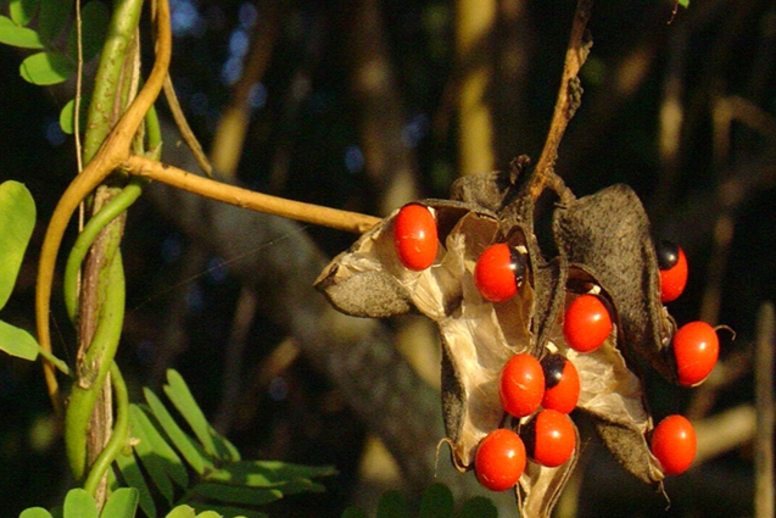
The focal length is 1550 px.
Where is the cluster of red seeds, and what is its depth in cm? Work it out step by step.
Location: (554, 372)
Endpoints: (394, 243), (693, 450)
Apparent size = sqrt((693 - 394)^2 + (450 - 243)^2) = 364 px
Actual size: about 3.7 cm
Depth = focal length * actual size / apparent size = 1550 * 3.7 / 364 = 15.8 cm
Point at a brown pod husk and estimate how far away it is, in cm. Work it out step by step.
Location: (620, 266)
Endpoints: (586, 198), (674, 380)
Apparent size = sqrt((674 - 586)^2 + (380 - 198)^2) = 202 px
Actual size: about 2.1 cm
Depth = focal length * actual size / apparent size = 1550 * 2.1 / 202 = 16.1 cm
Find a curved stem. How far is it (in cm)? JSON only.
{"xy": [98, 177], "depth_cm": 16.6}
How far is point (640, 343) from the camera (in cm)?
16.4
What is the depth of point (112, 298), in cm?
16.8
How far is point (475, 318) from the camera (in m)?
0.167
